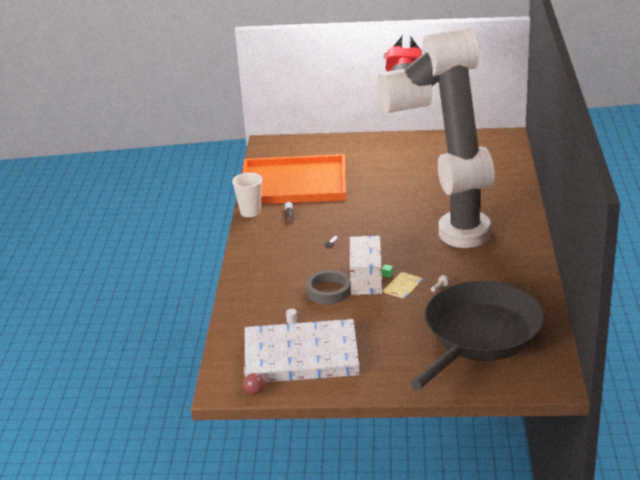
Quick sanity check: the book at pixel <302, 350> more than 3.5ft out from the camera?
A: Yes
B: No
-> A
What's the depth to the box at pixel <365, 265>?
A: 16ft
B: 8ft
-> B
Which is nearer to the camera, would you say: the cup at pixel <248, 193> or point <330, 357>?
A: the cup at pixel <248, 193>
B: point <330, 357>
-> B
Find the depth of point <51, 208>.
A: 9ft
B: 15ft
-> B
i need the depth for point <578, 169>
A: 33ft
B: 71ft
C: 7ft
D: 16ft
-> C
